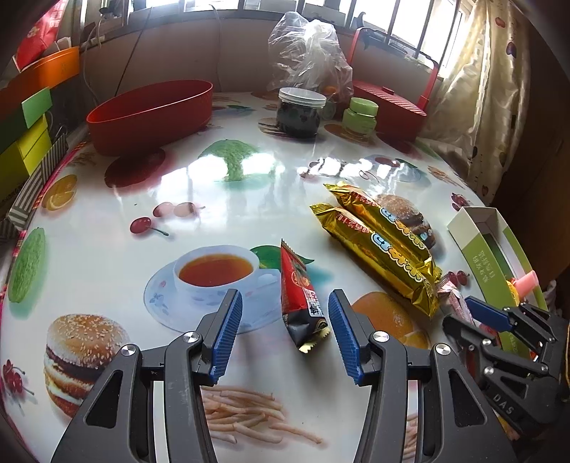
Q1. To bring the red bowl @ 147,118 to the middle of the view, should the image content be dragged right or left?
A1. right

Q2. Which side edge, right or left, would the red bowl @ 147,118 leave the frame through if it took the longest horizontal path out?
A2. right

